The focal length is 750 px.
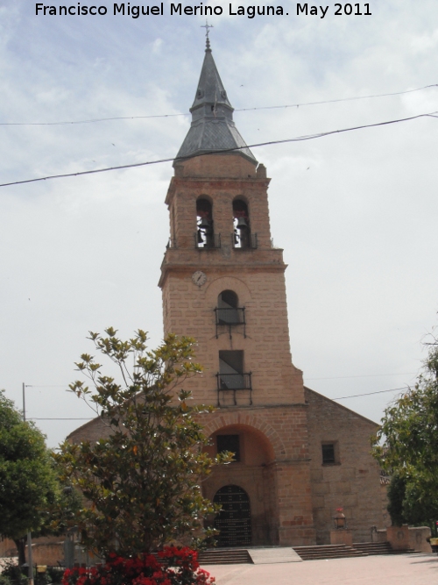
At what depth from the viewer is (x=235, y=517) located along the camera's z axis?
30.4 m

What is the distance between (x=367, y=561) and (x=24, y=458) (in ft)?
37.2

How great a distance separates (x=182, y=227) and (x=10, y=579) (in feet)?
50.3

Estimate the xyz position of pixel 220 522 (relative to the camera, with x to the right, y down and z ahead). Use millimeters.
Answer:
(53, 9313, 30297)

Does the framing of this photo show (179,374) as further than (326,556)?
No

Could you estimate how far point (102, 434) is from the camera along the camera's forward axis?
3212cm

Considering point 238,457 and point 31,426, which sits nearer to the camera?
point 31,426

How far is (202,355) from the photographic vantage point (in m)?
30.4

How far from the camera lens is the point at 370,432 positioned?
32781mm

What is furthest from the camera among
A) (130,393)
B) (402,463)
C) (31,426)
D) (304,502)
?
(304,502)

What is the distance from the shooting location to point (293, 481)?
2939cm

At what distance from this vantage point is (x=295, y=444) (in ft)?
98.2

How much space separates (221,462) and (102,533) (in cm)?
256

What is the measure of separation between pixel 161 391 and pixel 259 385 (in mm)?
16263

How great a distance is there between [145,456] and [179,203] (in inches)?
783

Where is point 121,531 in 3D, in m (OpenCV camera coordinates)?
(-1.70, 4.15, 13.01)

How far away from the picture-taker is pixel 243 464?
102 ft

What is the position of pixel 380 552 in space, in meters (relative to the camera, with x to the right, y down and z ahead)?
(6.06, 9.73, 28.02)

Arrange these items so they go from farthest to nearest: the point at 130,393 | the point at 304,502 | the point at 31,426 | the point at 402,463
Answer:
the point at 304,502
the point at 31,426
the point at 402,463
the point at 130,393

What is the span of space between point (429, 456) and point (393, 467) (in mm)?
1954

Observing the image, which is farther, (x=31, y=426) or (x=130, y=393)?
(x=31, y=426)

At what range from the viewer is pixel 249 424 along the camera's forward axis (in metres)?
29.8

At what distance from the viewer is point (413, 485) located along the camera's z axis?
2458 centimetres
